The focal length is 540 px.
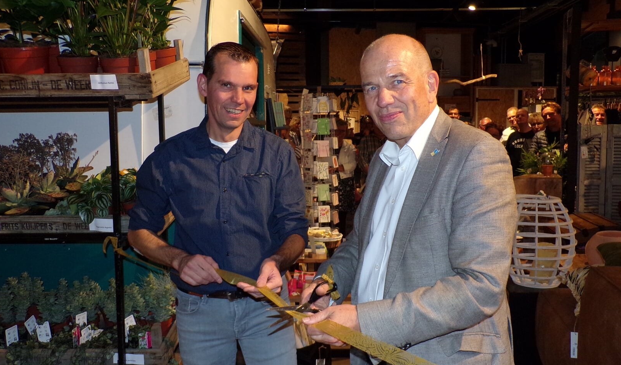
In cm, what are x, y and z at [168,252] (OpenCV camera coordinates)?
(-57, 28, 219)

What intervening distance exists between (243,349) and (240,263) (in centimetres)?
37

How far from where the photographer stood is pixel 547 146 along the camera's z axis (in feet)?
22.2

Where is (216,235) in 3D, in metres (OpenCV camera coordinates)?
(-0.38, 0.21, 2.21)

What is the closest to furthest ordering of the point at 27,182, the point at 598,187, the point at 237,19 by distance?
the point at 27,182
the point at 237,19
the point at 598,187

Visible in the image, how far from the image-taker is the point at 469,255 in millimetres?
1352

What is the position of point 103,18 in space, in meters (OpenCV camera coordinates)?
(-0.92, -0.73, 2.48)

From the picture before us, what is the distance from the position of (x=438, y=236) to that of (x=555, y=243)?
2299 mm

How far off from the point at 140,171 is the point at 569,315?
223cm

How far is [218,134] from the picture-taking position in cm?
228

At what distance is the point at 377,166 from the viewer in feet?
6.29

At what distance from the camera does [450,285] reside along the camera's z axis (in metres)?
1.34

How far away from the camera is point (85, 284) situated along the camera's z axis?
117 inches

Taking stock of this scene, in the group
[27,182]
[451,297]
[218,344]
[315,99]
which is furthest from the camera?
[315,99]

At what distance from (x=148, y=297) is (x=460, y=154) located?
6.73 ft

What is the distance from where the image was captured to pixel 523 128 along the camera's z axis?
7.44 meters

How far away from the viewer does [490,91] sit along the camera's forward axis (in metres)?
12.1

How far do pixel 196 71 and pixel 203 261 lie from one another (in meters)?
1.66

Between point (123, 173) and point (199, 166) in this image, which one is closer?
point (199, 166)

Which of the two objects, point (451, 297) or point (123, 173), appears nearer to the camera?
point (451, 297)

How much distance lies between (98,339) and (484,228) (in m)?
2.12

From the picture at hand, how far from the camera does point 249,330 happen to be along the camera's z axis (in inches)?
87.6

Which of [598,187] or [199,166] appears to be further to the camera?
[598,187]
